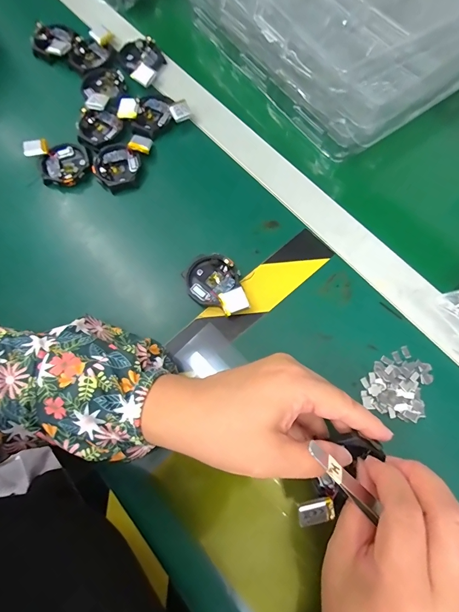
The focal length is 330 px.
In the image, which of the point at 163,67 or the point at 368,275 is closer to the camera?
the point at 368,275

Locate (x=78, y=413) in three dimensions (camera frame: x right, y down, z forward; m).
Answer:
(-0.089, 0.063, 0.195)

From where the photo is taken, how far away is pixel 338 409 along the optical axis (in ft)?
0.634

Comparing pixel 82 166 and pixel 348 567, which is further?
pixel 82 166

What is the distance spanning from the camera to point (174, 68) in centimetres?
40.2

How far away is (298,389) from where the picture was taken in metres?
0.184

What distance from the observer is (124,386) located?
0.203m

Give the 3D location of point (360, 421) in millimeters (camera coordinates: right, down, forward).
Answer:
(78, 69, 198)

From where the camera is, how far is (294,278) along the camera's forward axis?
0.313m

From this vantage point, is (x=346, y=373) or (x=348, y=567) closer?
(x=348, y=567)

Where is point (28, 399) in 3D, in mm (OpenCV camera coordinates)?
(-127, 59, 208)

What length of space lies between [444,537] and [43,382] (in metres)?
0.232

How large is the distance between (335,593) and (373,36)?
0.456 metres

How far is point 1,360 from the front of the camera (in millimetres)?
216

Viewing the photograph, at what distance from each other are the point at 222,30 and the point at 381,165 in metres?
0.266

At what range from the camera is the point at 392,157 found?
45.6 centimetres

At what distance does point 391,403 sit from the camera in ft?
0.892

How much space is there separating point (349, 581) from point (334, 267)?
232mm

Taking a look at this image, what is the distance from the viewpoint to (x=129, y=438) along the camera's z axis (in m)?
0.200

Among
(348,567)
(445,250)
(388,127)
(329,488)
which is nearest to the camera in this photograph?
(348,567)

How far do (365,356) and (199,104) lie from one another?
32.7 centimetres

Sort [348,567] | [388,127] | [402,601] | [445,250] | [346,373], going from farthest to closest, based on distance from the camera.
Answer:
[445,250] → [388,127] → [346,373] → [348,567] → [402,601]

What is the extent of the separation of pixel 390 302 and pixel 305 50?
0.244 metres
